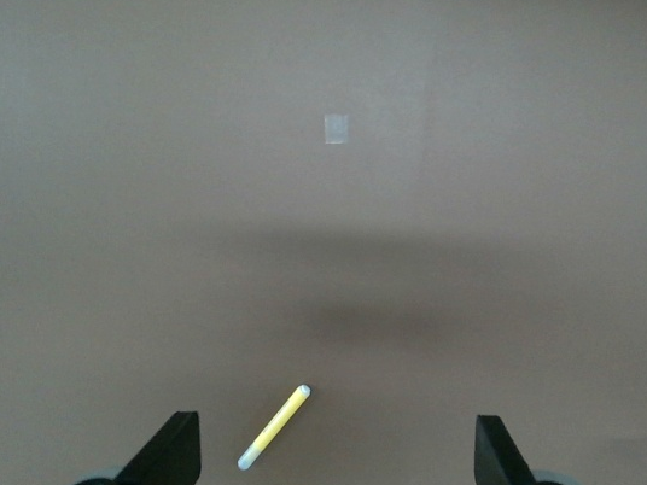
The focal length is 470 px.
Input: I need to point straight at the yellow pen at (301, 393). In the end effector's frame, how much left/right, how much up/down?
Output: 68 mm left; 140 mm down
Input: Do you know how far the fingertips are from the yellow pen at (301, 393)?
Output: approximately 398 mm
